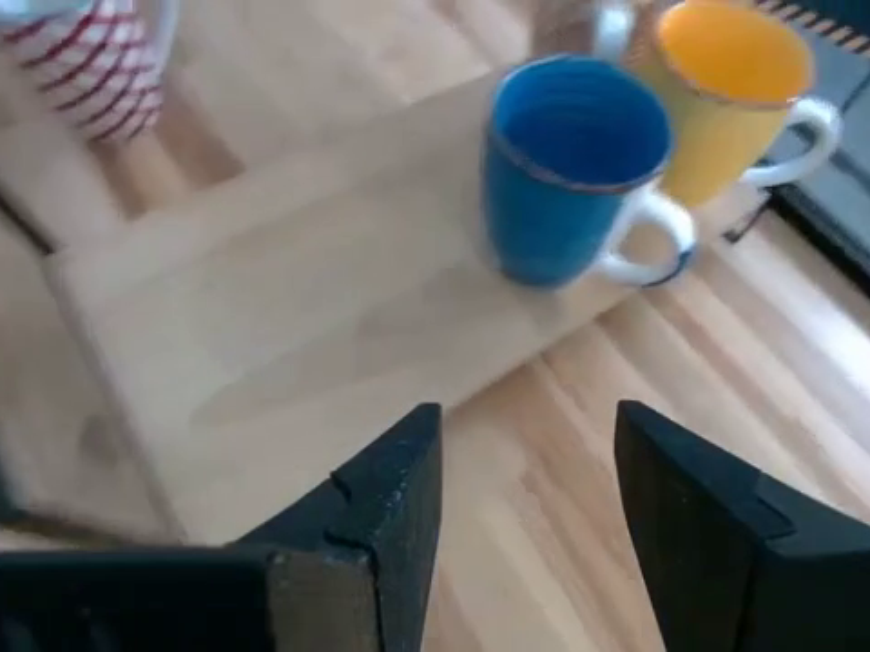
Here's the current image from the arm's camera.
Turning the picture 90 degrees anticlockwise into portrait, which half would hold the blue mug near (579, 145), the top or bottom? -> top
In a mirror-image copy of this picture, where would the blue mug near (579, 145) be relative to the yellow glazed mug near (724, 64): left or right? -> right
